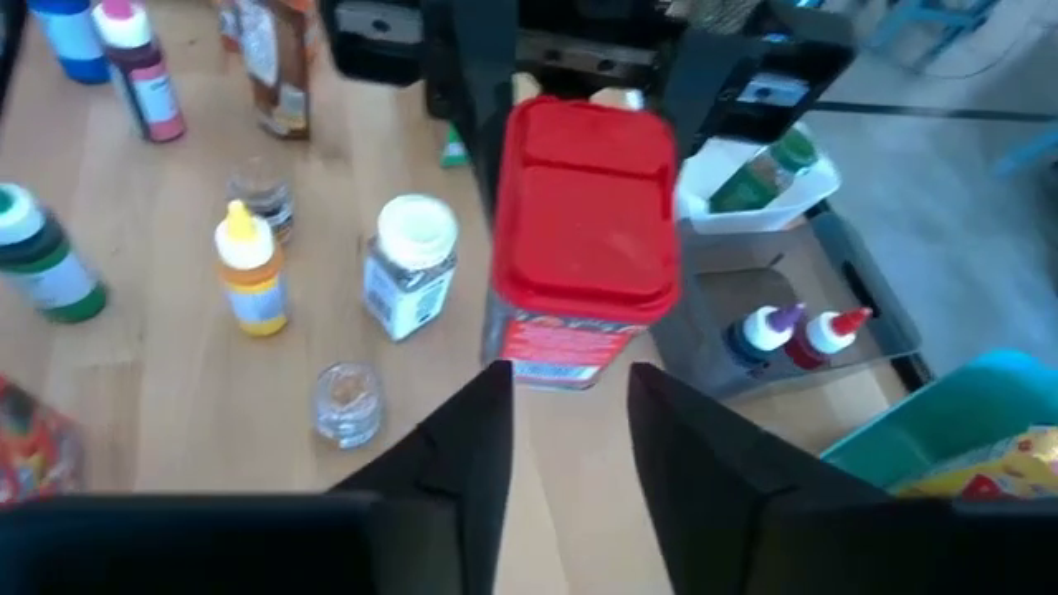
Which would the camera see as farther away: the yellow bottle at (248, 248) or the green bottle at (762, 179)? the green bottle
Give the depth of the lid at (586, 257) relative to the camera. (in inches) 5.2 in
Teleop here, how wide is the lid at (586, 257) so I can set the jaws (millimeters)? 46 mm
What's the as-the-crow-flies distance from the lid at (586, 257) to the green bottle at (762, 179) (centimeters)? 41.2 cm
